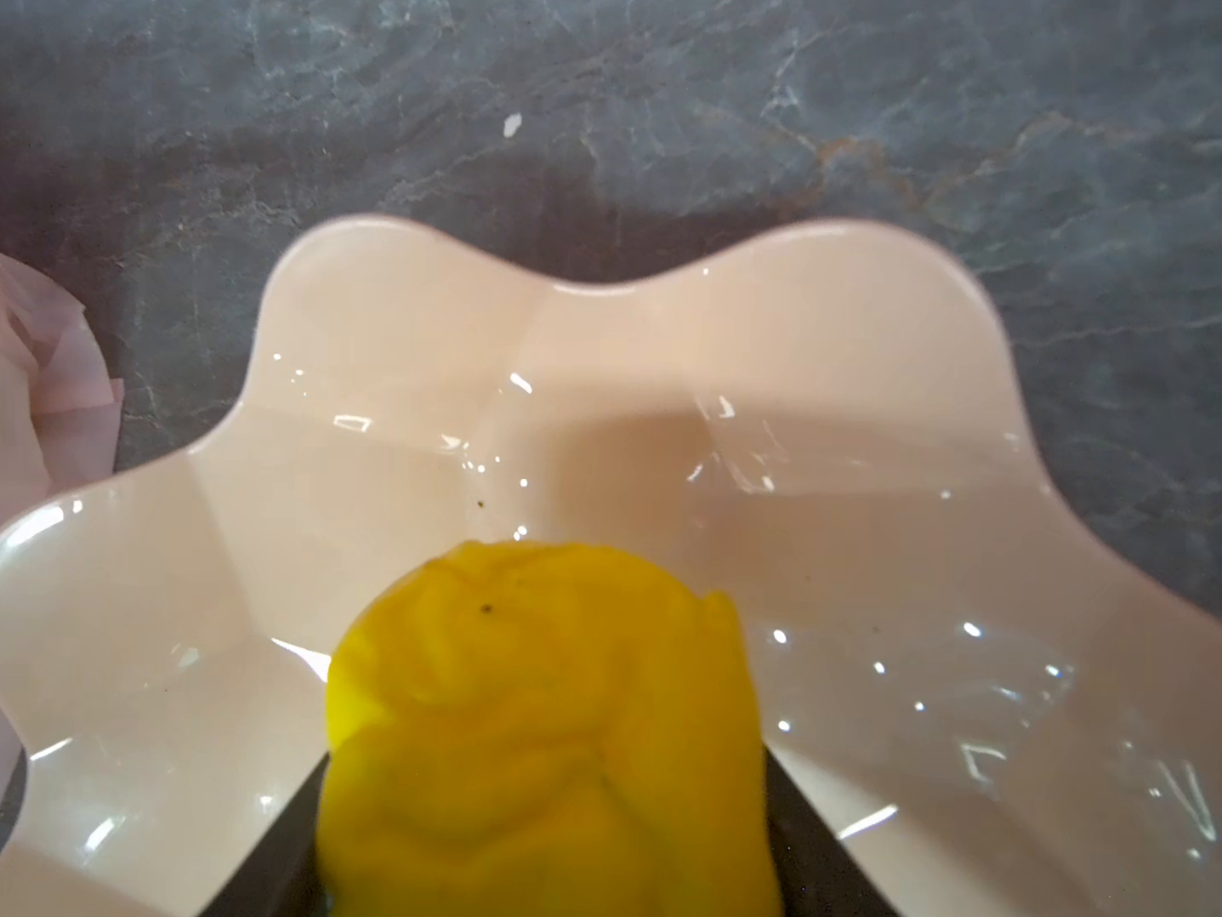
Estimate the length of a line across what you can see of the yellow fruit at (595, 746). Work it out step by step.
True span ≈ 5.6 cm
Edge pixels: (330, 746), (764, 746)
Span in the image = 764 - 330 = 434 px
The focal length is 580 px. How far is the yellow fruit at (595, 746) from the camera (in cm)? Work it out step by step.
Depth = focal length * true span / span in the image = 580 * 5.6 / 434 = 7.5 cm
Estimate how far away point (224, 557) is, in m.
0.135
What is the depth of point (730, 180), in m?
0.162
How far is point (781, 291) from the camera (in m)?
0.095
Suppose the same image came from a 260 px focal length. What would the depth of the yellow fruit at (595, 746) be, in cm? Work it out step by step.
Depth = focal length * true span / span in the image = 260 * 5.6 / 434 = 3.4 cm
